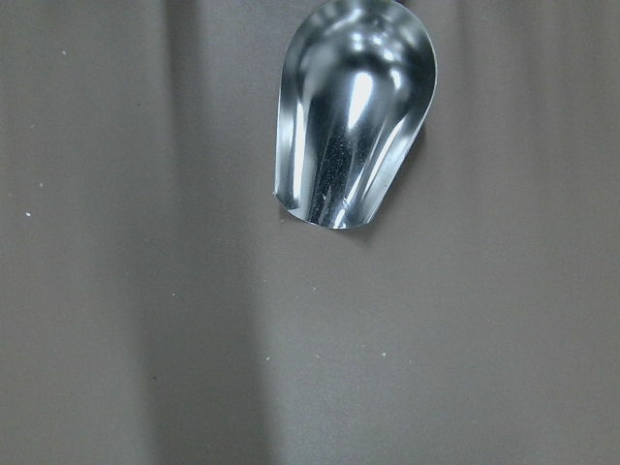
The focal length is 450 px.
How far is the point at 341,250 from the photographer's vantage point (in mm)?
320

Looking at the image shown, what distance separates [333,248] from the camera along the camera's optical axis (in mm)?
320

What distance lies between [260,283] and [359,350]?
0.283ft

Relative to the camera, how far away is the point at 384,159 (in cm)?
30.0

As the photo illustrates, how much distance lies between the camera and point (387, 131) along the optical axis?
0.975ft

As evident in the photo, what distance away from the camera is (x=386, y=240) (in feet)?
1.05

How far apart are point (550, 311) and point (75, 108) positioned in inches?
14.52

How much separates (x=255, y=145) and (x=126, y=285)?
0.14 m

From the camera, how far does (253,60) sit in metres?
0.32

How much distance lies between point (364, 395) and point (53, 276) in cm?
23.9

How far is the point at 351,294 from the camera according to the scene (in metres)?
0.32

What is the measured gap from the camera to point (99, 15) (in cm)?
31.6

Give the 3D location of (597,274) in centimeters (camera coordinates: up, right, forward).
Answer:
(-3.1, 20.5, 32.0)

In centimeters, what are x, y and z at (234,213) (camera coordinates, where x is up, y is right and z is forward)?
(1.2, -5.4, 32.0)

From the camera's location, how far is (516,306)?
32.1 centimetres

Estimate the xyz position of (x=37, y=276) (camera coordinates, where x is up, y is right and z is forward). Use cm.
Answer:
(-3.3, -19.7, 32.1)

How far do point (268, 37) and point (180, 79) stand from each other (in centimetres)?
6.9

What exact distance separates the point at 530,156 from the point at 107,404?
0.35m
